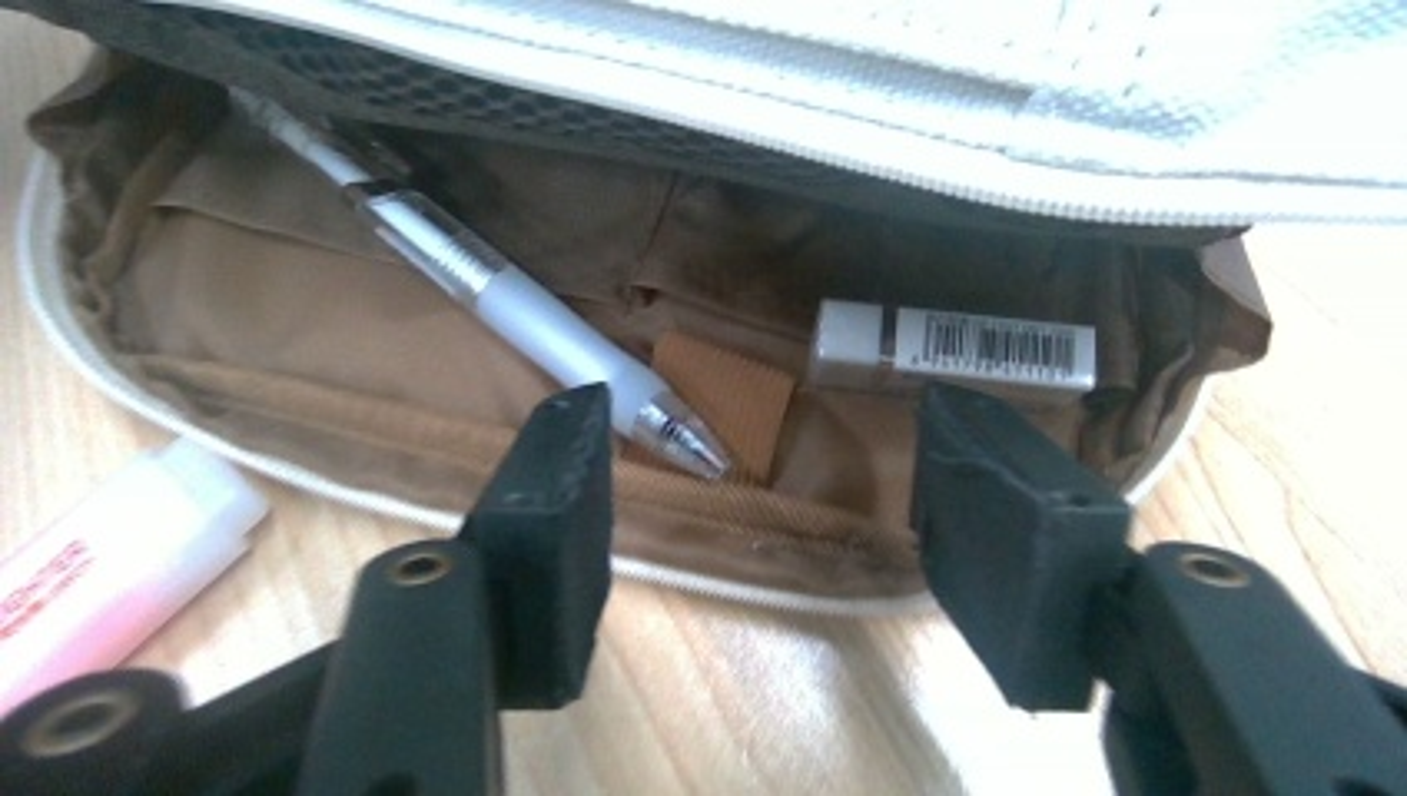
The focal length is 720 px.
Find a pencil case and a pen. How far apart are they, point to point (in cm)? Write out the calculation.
Pencil case: at (230, 306), depth ≈ 14.5 cm
Pen: at (486, 283), depth ≈ 13.3 cm
Offset in the image plane ≈ 5.5 cm
Depth offset = 14.5 − 13.3 = 1.2 cm
Distance = √(offset in the image plane² + depth offset²) = √(5.5² + 1.2²) = 5.6 cm
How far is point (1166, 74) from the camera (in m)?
0.065
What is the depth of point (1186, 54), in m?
0.064
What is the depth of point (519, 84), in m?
0.087
